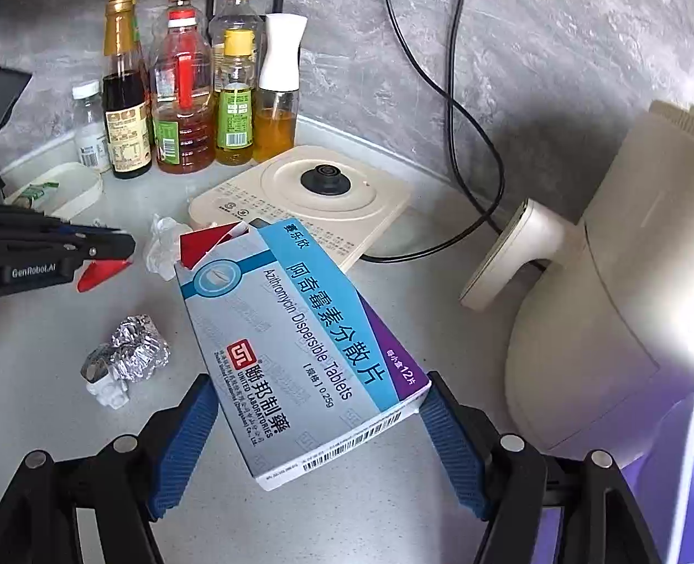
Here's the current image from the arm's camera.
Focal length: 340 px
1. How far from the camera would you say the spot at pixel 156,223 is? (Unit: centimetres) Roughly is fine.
About 28 cm from the camera.
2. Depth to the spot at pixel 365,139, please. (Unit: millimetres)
Depth: 426 mm.
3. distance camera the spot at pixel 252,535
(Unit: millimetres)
I'd say 154 mm.
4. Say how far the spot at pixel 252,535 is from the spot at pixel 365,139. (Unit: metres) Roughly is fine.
About 0.44 m apart.
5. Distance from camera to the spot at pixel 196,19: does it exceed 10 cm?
Yes.
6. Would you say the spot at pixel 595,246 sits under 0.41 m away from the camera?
Yes.
